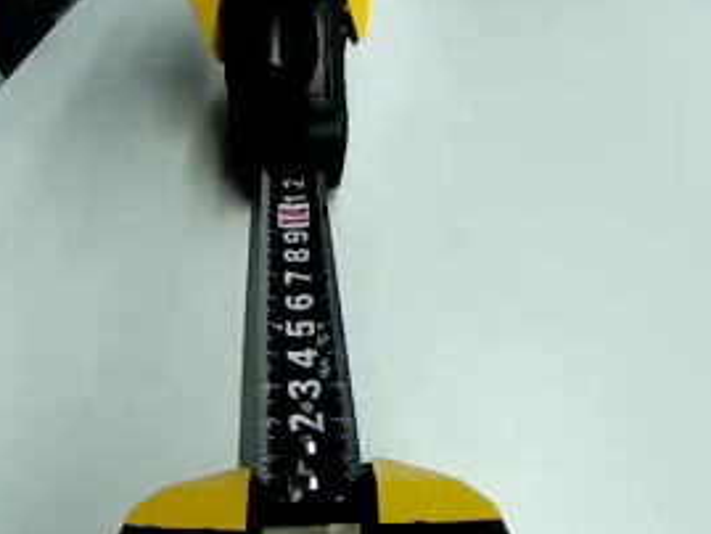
pixel <556, 231> depth ... 20.7 centimetres
pixel <162, 482> distance to camera ... 13.9 centimetres
depth to pixel <704, 99> ... 28.5 centimetres
viewer distance to pixel <270, 405> ... 13.9 centimetres
sensor-to-pixel <651, 38> distance ... 34.6 centimetres
pixel <659, 202> range from camera ... 21.8 centimetres
distance pixel <651, 38> to pixel <704, 99> ... 8.9 centimetres
